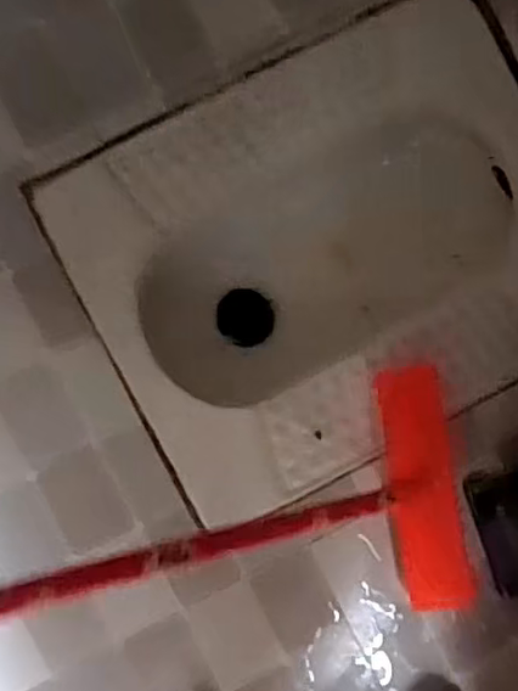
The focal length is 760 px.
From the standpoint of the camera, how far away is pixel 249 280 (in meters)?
0.921

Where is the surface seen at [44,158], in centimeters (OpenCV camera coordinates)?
(-22.1, -19.2, 80.5)

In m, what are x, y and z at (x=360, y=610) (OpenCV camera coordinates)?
(0.110, 0.286, 0.797)

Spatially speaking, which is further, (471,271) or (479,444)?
(471,271)

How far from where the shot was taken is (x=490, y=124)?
2.737ft

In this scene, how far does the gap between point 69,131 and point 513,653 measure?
2.366 feet

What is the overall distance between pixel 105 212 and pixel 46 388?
0.194m

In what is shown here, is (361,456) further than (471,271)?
No

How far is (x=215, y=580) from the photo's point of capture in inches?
30.75

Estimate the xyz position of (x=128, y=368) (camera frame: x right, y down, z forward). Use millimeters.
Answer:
(-138, 24, 810)

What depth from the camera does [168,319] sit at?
0.895 meters

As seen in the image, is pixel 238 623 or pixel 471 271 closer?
pixel 238 623

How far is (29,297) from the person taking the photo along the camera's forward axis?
2.650 feet

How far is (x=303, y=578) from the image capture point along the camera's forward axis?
2.608 feet

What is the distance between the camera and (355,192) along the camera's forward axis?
878 mm

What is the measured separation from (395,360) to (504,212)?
21.9cm

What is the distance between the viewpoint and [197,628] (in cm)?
78.0

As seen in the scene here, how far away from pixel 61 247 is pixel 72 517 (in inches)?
11.15

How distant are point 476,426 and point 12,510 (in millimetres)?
496

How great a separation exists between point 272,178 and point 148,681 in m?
0.558

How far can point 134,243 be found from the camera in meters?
0.810
